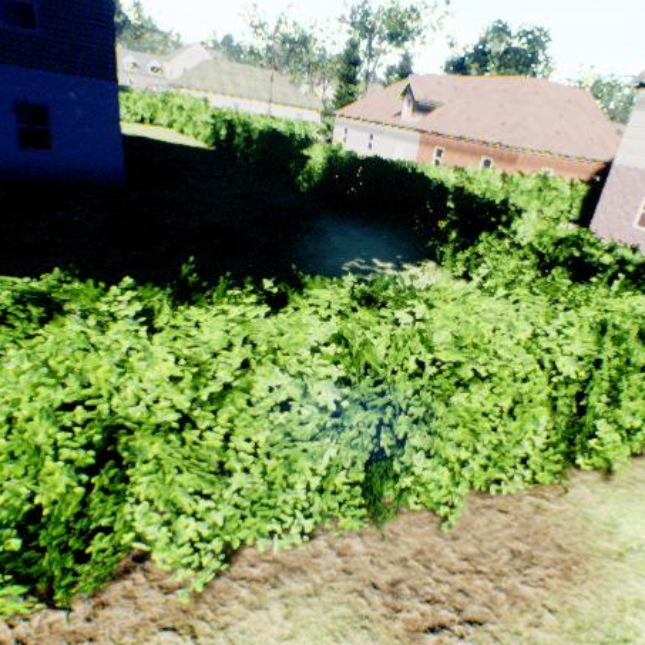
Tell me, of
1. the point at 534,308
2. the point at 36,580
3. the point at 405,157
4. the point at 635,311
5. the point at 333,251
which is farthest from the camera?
the point at 405,157

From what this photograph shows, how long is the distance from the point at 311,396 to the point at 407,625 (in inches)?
83.0

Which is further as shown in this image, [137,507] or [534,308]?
[534,308]

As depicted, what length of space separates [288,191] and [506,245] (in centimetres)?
1358

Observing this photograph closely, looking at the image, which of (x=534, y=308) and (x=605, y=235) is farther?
(x=605, y=235)

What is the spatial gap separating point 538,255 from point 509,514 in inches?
262

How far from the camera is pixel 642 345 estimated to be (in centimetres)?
483

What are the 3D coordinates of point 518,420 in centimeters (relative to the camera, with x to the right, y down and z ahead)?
(195, 97, 435)

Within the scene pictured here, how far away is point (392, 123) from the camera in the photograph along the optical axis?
37053 millimetres

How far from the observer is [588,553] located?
455cm

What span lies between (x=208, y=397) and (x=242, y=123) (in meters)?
28.1

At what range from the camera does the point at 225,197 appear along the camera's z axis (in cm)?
1864

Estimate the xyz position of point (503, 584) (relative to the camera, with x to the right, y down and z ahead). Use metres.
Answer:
(1.71, 2.47, 4.14)

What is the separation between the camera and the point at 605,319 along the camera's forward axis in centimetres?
470

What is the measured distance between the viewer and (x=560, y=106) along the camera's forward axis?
2948 centimetres

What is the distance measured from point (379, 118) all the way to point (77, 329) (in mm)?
40020

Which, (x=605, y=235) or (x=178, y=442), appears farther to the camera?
(x=605, y=235)

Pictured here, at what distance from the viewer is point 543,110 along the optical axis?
1113 inches

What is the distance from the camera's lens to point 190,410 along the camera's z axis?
3.36 meters

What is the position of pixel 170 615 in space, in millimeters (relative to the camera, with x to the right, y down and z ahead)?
(-1182, 2305, 3673)

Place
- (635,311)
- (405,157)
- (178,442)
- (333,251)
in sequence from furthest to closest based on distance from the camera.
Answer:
(405,157) > (333,251) > (635,311) > (178,442)

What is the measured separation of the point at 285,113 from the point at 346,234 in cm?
6382

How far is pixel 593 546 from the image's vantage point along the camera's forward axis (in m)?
4.64
